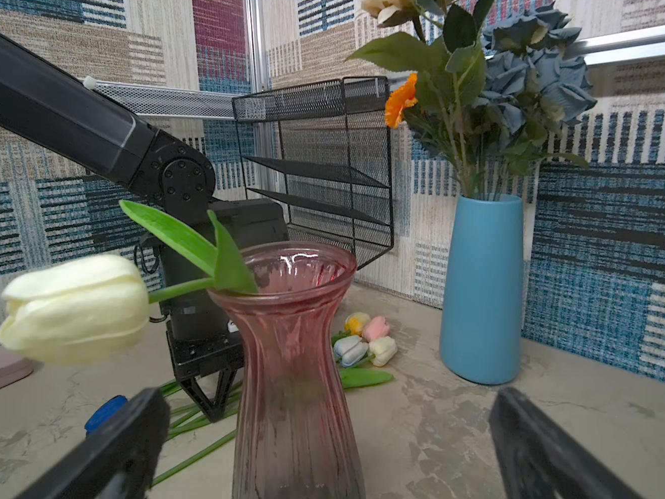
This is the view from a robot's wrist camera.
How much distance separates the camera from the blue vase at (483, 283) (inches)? 15.7 in
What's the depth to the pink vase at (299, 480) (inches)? 8.3 in
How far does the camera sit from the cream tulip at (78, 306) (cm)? 11.2 cm
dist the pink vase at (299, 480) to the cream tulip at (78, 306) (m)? 0.173 m
